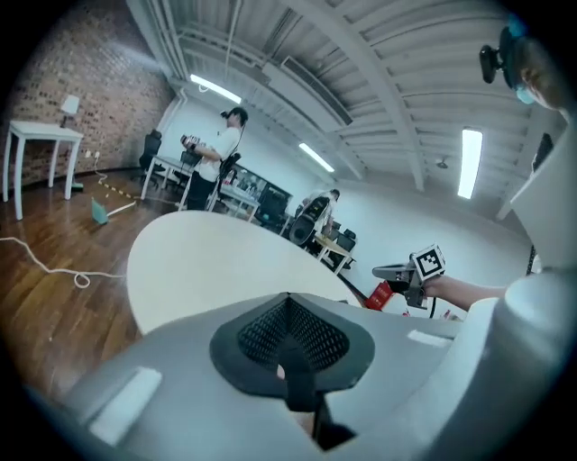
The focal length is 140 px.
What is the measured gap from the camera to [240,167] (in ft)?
12.385

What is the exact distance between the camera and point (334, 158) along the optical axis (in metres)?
3.875

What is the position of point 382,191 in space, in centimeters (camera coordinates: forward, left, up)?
(296.1, -237.3, 91.3)

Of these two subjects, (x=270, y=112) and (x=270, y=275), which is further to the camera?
(x=270, y=112)

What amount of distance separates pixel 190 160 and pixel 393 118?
4.325 m

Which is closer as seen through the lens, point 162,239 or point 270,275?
point 162,239

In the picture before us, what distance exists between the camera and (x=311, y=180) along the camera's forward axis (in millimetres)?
4794

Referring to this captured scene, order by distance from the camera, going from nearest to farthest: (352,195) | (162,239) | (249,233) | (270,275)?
(162,239)
(270,275)
(249,233)
(352,195)

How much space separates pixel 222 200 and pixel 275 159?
2083 millimetres

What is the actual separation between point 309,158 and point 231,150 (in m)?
3.368

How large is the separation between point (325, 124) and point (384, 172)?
6.675ft

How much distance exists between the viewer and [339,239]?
3200 mm

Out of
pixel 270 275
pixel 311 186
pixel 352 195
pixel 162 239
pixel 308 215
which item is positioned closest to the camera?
pixel 162 239

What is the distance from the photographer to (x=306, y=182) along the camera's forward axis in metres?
4.757

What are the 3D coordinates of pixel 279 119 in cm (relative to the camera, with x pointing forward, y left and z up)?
(313.6, 23.1, 297.1)

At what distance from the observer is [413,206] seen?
7.545ft

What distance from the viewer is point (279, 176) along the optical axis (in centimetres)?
431.1

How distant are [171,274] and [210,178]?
1160 millimetres

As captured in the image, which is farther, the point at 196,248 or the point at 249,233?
the point at 249,233

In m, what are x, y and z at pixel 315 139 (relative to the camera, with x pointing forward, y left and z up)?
(3.312, -0.758, 2.438)

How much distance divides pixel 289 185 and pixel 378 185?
2.758 metres

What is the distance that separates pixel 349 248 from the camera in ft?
10.443

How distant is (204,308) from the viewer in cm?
22.9
